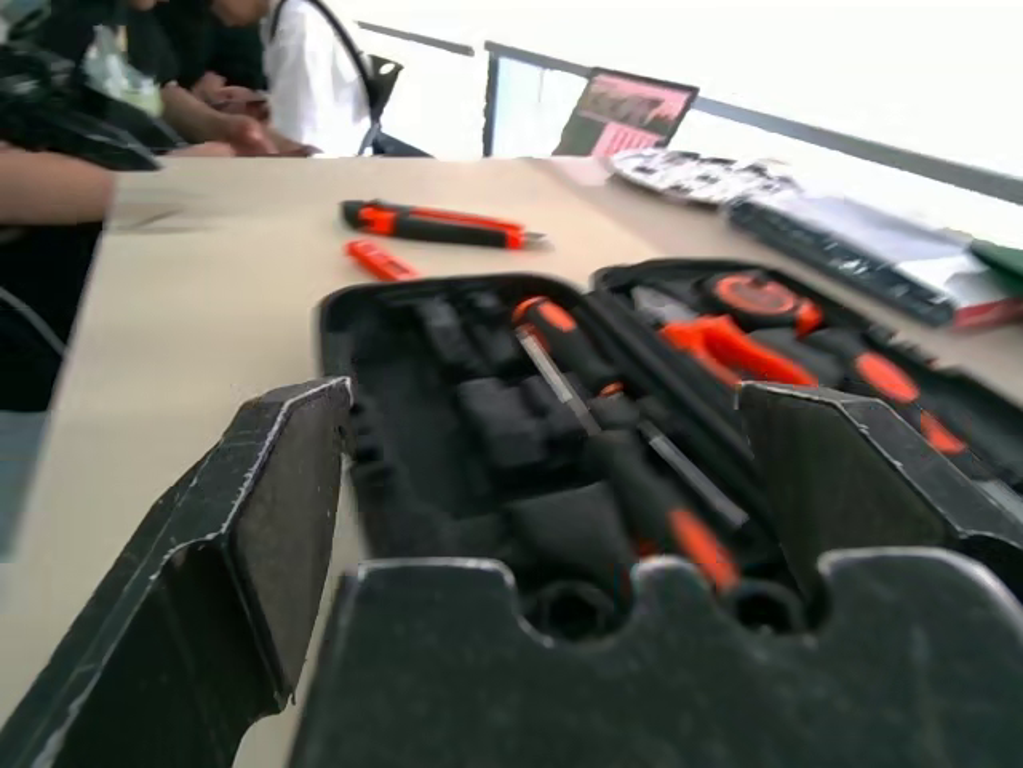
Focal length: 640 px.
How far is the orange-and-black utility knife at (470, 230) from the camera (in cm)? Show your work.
Actual size ≈ 15.2 cm
Opposite edges: (341, 212), (541, 240)
Apparent size = √((541 − 341)² + (240 − 212)²) = 202 px
Depth = focal length × actual size ÷ apparent size = 640 × 15.2 ÷ 202 = 48.2 cm
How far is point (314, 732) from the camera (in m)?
0.040
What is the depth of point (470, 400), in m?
0.259
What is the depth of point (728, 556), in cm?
19.7
